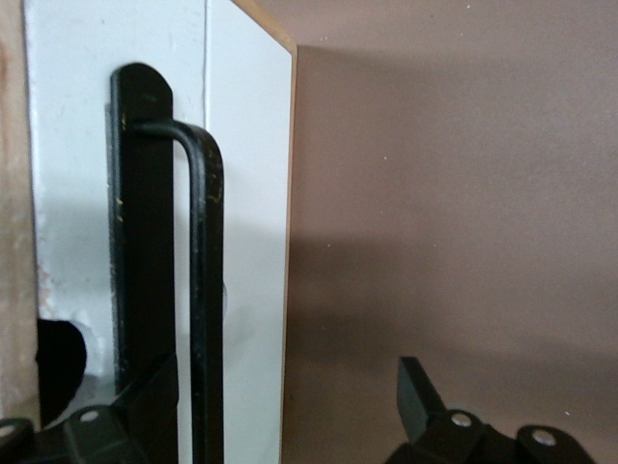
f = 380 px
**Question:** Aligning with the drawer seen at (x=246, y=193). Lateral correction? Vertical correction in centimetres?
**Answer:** 3.0 centimeters to the left; 8.2 centimeters up.

